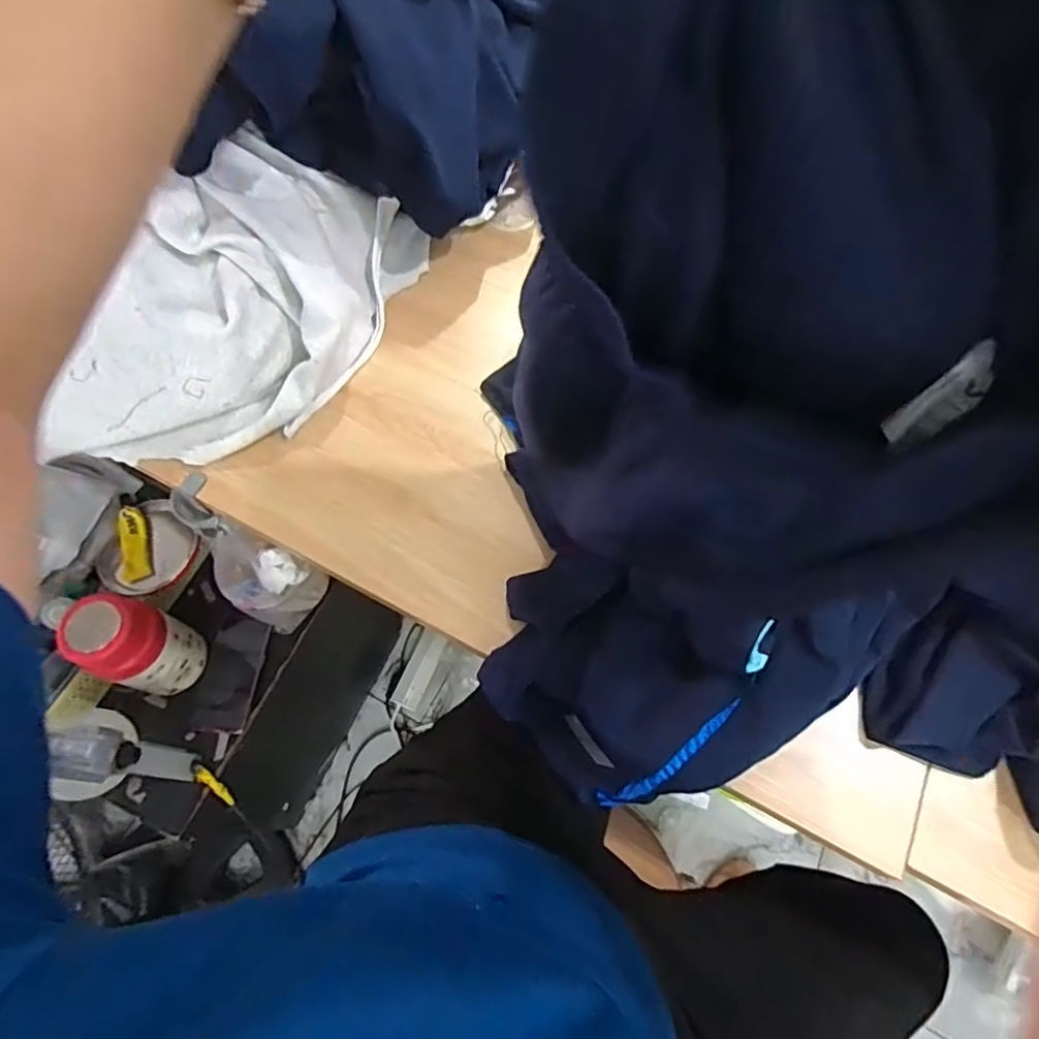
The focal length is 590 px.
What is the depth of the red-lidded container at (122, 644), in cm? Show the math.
Edge pixels: (57, 623), (206, 661)
Physical span ≈ 20.0 cm
Span in pixels = √((206 - 57)² + (661 - 623)²) = 154 px
Distance = focal length · physical span / span in pixels = 590 · 20.0 / 154 = 76.6 cm
